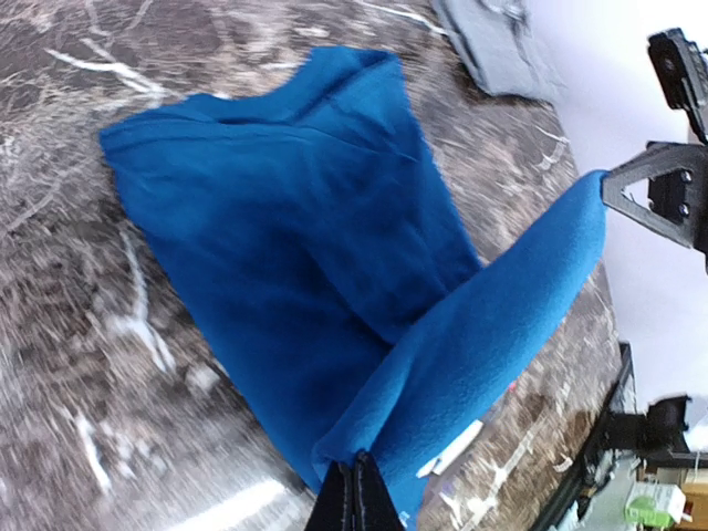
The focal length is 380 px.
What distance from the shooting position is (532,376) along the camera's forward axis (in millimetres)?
351

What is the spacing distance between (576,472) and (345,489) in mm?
518

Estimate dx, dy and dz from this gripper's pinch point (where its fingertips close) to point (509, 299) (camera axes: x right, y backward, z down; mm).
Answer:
(60, -41, -42)

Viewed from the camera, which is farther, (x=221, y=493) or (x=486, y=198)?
(x=486, y=198)

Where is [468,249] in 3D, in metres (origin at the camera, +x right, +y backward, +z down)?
(0.097, -0.286, -0.014)

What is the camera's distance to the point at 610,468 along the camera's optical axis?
44.9 centimetres

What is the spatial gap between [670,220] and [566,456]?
1.158ft

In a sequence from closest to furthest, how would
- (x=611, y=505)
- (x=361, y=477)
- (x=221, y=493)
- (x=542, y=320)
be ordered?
1. (x=361, y=477)
2. (x=542, y=320)
3. (x=221, y=493)
4. (x=611, y=505)

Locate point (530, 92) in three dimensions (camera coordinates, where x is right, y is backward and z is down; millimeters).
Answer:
(238, -411, -223)

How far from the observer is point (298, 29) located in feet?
0.805

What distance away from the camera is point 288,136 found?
8.25 inches

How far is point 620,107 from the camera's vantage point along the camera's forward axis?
1.598ft

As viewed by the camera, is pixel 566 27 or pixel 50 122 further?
pixel 566 27

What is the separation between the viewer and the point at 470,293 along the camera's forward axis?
0.443 ft

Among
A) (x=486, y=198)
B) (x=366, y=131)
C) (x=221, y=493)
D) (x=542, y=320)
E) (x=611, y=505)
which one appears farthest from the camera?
(x=611, y=505)

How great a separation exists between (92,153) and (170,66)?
72 millimetres

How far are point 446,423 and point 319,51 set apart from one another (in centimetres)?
25.2

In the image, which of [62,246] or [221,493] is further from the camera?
[221,493]

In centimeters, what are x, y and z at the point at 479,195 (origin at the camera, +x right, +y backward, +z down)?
(12.6, -33.6, -6.7)

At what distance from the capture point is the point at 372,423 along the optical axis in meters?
0.100

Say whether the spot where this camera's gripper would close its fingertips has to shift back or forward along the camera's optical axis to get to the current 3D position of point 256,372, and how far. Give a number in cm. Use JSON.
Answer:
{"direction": "forward", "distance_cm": 8.7}

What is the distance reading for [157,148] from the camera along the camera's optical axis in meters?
0.166

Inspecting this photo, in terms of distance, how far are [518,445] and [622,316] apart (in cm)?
46.2

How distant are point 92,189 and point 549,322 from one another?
21.9 cm

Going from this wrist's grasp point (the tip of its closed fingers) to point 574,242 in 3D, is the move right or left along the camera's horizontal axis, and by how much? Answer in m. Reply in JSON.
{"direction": "right", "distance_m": 0.113}

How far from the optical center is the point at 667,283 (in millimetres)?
507

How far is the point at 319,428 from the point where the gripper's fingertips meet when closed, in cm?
9.7
